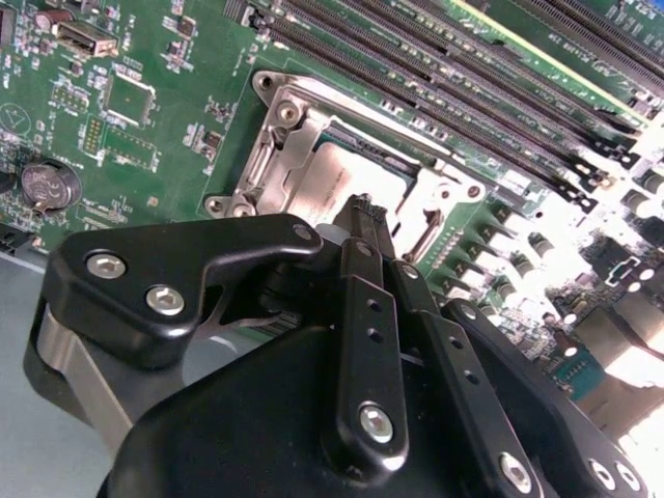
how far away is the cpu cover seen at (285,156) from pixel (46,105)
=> 3.8 in
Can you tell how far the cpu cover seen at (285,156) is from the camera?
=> 6.3 in
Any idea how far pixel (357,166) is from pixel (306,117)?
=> 1.0 in
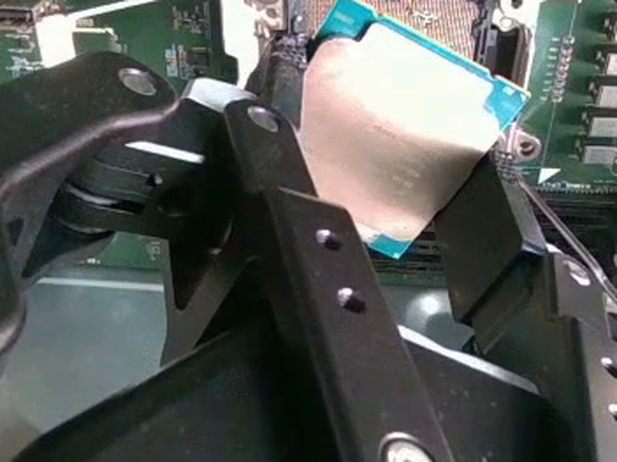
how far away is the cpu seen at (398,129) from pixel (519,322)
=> 1.9 in
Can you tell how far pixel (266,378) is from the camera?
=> 2.9 in
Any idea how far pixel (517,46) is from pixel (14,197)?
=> 6.3 in
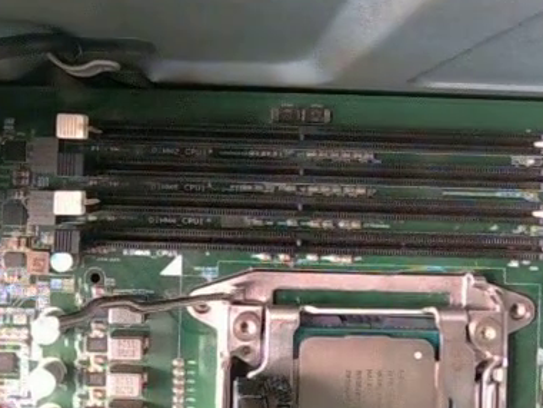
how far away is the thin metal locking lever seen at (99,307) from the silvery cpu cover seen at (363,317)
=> 3.1 in
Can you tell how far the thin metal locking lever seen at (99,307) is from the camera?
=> 6.5 in
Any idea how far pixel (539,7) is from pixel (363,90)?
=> 3.2 in
